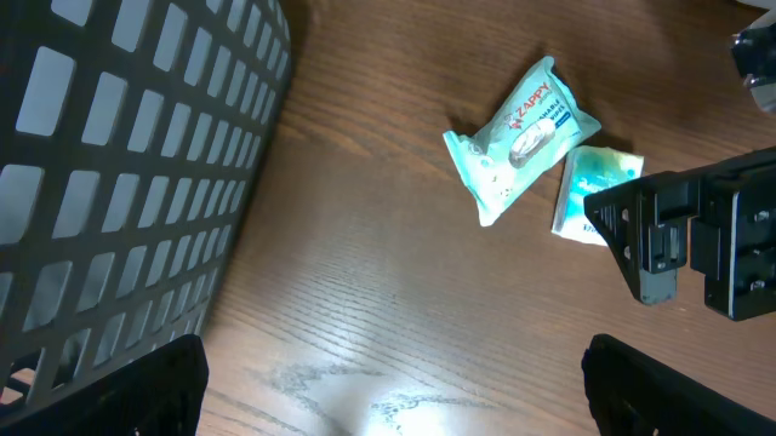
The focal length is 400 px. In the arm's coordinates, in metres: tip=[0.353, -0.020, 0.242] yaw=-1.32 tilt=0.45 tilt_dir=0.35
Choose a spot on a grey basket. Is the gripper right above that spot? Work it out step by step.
Grey basket: pixel (143, 80)
Going straight down, the gripper lands at: (404, 255)
Error right in the image: about -0.103 m
Error up in the image: about 0.088 m
Image right, in the arm's axes = (cos(yaw), sin(yaw)) = (cos(-1.32), sin(-1.32)) = (0.248, -0.969)
Image up, in the arm's axes = (-sin(yaw), cos(yaw)) = (0.969, 0.248)
Move = error right * image right + error up * image up = -0.103 * (0.248, -0.969) + 0.088 * (0.969, 0.248) = (0.060, 0.122) m
Target = tip + move = (0.353, -0.020) + (0.060, 0.122) = (0.413, 0.102) m
Length of the move = sqrt(0.060^2 + 0.122^2) = 0.136 m
Lined up (within 0.02 m)? 0.136 >= 0.02, so no
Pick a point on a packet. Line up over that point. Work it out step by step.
Packet: pixel (537, 127)
Going straight down, the gripper lands at: (404, 255)
Error right in the image: about 0.101 m
Error up in the image: about 0.103 m
Image right, in the arm's axes = (cos(yaw), sin(yaw)) = (cos(-1.32), sin(-1.32)) = (0.248, -0.969)
Image up, in the arm's axes = (-sin(yaw), cos(yaw)) = (0.969, 0.248)
Move = error right * image right + error up * image up = 0.101 * (0.248, -0.969) + 0.103 * (0.969, 0.248) = (0.125, -0.072) m
Target = tip + move = (0.353, -0.020) + (0.125, -0.072) = (0.478, -0.092) m
Length of the move = sqrt(0.125^2 + (-0.072)^2) = 0.144 m
Lined up before the move (within 0.02 m)? 0.144 >= 0.02, so no
